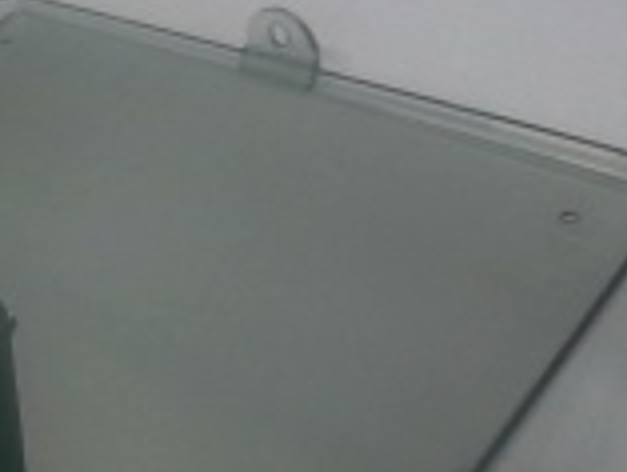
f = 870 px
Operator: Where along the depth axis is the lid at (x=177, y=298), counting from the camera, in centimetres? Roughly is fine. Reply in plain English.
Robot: The range from the camera to the lid at (x=177, y=298) is 17 centimetres.
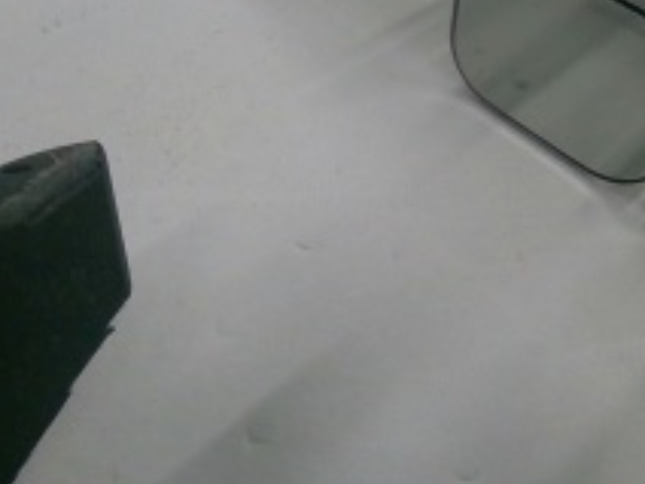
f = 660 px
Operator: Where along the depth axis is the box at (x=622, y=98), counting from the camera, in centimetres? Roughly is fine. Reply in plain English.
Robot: The range from the camera to the box at (x=622, y=98) is 14 centimetres.
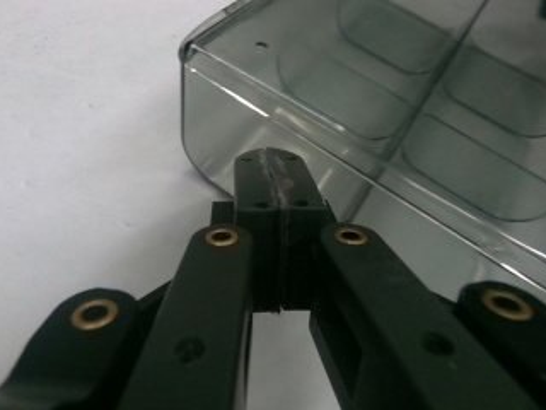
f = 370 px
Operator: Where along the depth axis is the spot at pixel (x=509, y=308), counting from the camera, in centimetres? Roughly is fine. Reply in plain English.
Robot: The range from the camera to the spot at pixel (x=509, y=308) is 6 centimetres.
